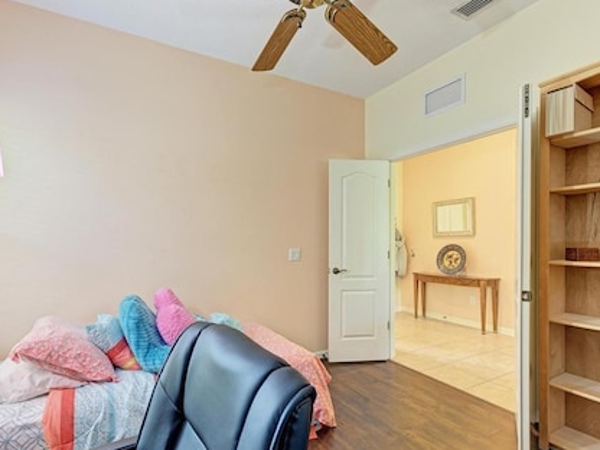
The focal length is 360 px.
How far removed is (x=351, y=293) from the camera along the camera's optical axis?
3.77 meters

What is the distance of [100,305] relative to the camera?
108 inches

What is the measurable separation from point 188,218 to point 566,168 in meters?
2.79

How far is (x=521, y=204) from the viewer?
6.86 feet

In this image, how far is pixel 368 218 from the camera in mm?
3839

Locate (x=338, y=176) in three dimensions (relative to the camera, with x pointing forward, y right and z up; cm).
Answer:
(380, 39, 49)

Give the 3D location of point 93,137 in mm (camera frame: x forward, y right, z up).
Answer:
(2765, -1607, 670)

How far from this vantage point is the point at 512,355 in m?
3.95

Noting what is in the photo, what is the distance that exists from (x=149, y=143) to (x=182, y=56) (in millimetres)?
835

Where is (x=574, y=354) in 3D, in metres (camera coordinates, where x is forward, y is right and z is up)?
(2.31, 1.72, -0.82)

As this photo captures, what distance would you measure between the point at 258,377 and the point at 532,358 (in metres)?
2.15

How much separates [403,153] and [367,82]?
810 millimetres

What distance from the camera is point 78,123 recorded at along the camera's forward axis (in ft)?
8.92

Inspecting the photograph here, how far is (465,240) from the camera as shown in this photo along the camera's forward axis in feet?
18.0

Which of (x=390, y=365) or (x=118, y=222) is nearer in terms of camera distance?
(x=118, y=222)

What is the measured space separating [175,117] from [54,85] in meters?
0.89

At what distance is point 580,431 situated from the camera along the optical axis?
2.24 meters

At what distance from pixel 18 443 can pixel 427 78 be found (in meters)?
3.80

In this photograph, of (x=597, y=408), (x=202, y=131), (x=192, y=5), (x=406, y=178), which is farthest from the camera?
(x=406, y=178)

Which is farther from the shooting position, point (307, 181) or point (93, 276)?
point (307, 181)

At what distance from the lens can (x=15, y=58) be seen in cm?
252

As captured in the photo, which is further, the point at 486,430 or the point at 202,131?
the point at 202,131

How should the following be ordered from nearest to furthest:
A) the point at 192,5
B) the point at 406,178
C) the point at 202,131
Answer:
the point at 192,5
the point at 202,131
the point at 406,178
